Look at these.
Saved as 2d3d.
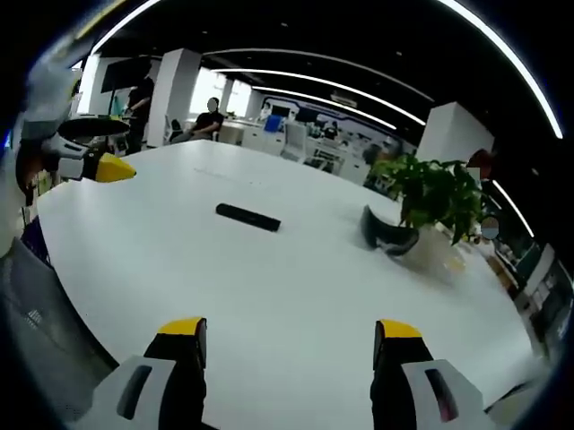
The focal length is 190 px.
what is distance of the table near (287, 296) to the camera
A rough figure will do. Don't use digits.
twenty-seven centimetres
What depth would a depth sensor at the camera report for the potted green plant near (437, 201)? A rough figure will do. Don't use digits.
thirty-five centimetres
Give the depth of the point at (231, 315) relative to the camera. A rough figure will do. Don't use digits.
twenty-two centimetres
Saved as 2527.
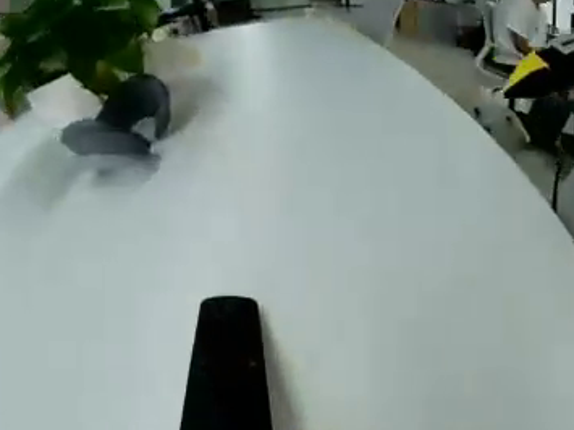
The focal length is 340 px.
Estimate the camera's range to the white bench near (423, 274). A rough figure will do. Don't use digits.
twenty-three centimetres
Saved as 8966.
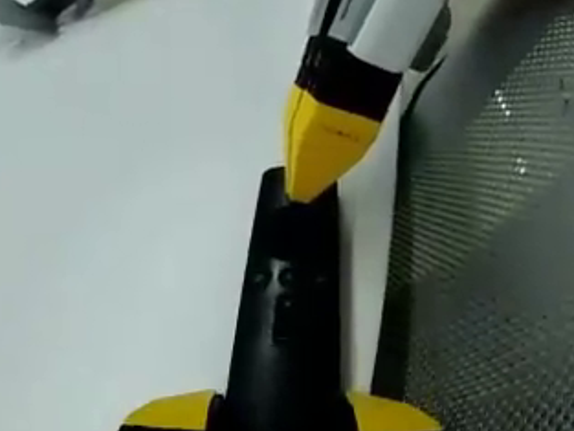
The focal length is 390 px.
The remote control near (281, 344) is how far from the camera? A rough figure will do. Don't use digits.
twelve centimetres
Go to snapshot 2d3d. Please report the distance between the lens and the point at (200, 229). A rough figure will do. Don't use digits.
thirty-four centimetres
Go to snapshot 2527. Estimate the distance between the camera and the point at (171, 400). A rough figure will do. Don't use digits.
seventeen centimetres
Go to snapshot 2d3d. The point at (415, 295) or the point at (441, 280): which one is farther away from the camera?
the point at (441, 280)
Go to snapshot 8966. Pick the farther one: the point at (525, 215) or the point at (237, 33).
the point at (237, 33)
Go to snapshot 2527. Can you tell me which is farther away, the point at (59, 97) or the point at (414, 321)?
the point at (59, 97)
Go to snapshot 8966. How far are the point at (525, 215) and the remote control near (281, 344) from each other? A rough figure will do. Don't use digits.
ten centimetres
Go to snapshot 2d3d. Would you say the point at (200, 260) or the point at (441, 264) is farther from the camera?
the point at (441, 264)
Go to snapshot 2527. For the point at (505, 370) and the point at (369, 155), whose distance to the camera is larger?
the point at (369, 155)
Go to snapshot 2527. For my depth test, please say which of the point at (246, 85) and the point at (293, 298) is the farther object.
the point at (246, 85)
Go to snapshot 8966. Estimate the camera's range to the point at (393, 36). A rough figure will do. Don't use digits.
ten centimetres
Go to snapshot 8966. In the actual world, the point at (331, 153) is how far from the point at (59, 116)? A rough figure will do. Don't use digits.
twenty-four centimetres
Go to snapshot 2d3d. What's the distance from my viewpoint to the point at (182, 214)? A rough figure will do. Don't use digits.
thirty-six centimetres
